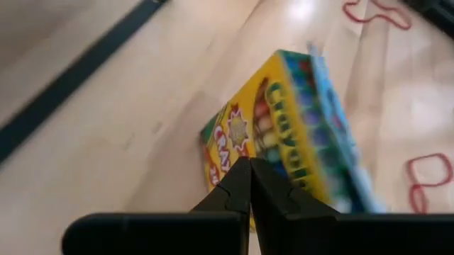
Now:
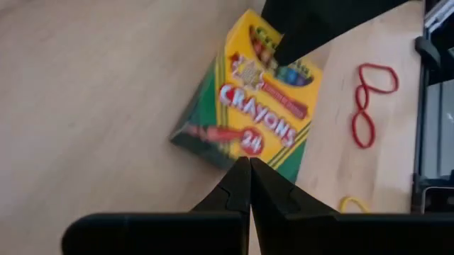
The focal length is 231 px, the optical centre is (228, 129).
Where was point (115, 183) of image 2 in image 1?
out of view
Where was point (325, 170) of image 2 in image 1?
out of view
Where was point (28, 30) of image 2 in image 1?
hidden
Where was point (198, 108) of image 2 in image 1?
moved
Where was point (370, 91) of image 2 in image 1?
[424, 188]
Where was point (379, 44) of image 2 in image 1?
[423, 129]
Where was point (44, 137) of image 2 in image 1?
out of view
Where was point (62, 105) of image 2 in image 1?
out of view
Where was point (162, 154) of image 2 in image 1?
out of view
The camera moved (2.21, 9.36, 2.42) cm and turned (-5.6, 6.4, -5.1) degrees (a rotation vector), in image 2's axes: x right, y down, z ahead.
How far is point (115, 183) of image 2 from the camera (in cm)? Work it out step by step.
In image 1: out of view, so can't triangulate
Depth by eye ≈ 11.3 cm
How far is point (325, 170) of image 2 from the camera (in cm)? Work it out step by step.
In image 1: out of view, so can't triangulate
Depth by eye ≈ 18.1 cm
